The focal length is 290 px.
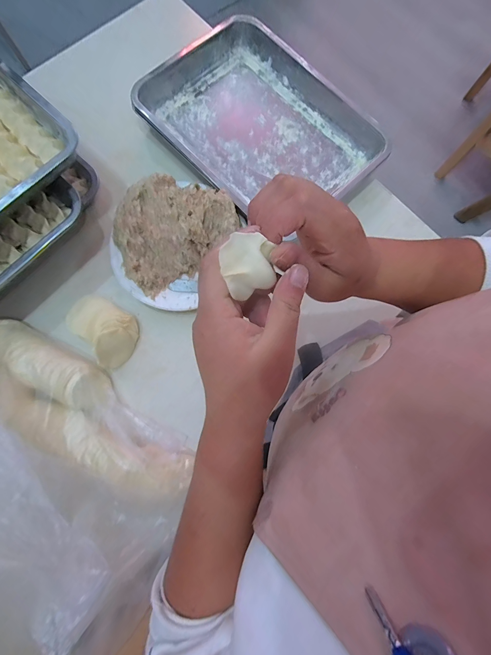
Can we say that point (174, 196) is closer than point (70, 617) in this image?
No

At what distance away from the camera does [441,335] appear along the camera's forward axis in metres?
0.20

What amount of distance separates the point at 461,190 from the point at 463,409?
5.474 ft

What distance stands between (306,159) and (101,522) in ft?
2.12

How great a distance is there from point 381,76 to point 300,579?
6.667 feet

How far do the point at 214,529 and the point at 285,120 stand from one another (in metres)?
0.64

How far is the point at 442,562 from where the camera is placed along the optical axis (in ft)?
0.43

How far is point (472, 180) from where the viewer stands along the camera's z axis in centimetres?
131.1

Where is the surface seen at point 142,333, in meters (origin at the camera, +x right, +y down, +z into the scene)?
(-0.168, 0.010, 0.468)

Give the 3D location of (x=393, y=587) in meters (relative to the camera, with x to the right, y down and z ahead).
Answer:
(0.070, 0.122, 0.135)

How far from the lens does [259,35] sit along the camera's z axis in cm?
53.8

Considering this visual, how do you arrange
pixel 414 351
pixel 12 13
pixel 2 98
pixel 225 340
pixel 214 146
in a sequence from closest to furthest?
pixel 225 340, pixel 414 351, pixel 2 98, pixel 214 146, pixel 12 13

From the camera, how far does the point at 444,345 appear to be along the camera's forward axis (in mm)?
189

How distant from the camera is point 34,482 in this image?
1.053ft

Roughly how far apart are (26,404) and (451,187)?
1.79 metres

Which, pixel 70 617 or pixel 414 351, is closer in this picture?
pixel 414 351

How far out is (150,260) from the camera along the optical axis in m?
0.46

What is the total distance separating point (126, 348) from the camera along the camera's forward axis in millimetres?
446

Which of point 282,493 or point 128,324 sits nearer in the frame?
point 282,493

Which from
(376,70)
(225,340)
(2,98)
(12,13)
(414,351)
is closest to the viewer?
(225,340)

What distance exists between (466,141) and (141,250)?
1484 mm

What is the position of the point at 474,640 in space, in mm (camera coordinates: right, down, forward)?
(90, 122, 113)

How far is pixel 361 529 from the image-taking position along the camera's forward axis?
0.16m
